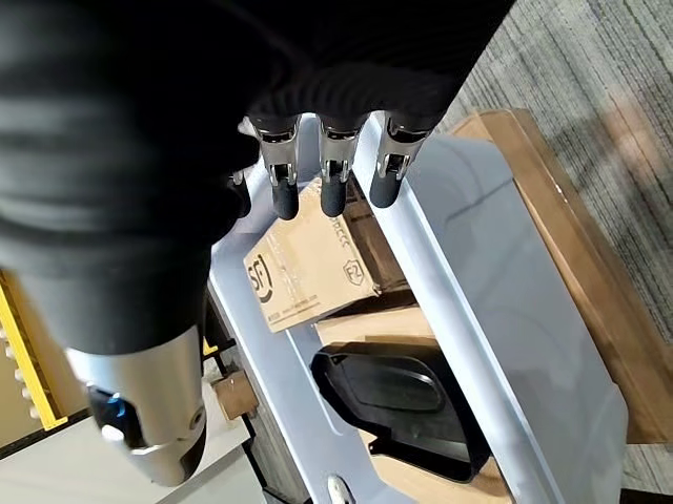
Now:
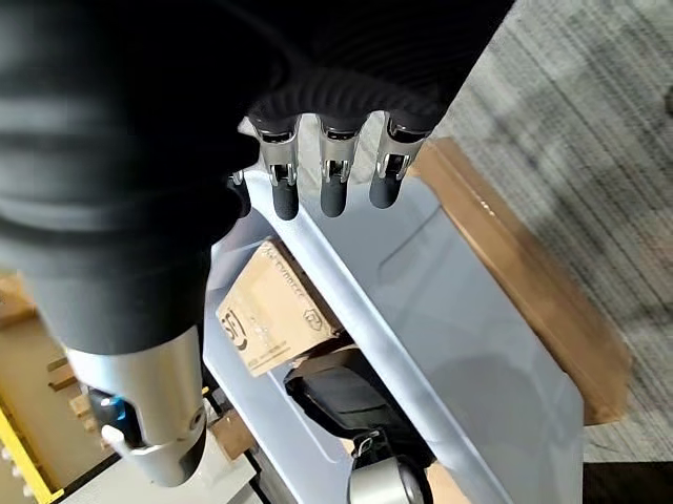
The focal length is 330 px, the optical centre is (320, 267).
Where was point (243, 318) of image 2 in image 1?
[272, 267]
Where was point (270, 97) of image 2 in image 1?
on the gripper
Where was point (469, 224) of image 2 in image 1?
[538, 203]
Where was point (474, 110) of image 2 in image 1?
[562, 82]
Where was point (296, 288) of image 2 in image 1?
[341, 234]
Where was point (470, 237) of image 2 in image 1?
[537, 218]
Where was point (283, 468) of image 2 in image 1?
[287, 430]
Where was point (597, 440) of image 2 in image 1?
[621, 465]
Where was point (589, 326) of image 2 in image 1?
[647, 339]
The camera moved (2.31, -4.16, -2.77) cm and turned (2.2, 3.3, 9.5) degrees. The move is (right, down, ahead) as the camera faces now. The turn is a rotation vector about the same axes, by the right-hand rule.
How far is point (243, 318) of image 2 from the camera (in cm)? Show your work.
Match in image 1: (272, 267)
Lens distortion: small
Without the rotation = (272, 267) rotated by (-2.2, -3.3, -9.5) degrees = (254, 289)
Parallax in y = 289 - 318 = -29 px
Pixels from centre = 289 - 267 = 22 px
Depth = (focal length * move down - pixels from centre * move ahead) / parallax = (330 * (-4.16) - 22 * (-2.77)) / (-29) = (-1372.8 - (-60.94)) / (-29) = -1311.86 / (-29) = 45.2 cm
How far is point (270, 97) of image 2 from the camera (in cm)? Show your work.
Match in image 1: it moves with the camera, so can't triangulate
Depth by eye ~ 7.0 cm
